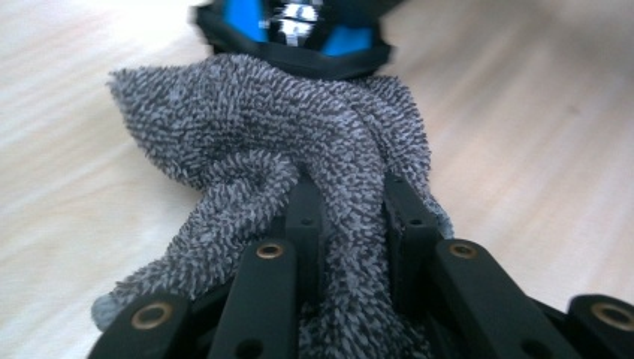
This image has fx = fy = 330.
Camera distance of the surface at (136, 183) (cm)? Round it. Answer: Around 12 centimetres.
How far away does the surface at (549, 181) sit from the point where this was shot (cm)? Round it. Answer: Around 14 centimetres.
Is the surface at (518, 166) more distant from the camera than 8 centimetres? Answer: Yep.
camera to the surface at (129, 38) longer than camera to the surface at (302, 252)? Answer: Yep.
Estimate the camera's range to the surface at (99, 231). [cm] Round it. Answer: Around 11 centimetres.
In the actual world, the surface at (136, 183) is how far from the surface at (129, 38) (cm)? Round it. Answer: Around 7 centimetres.
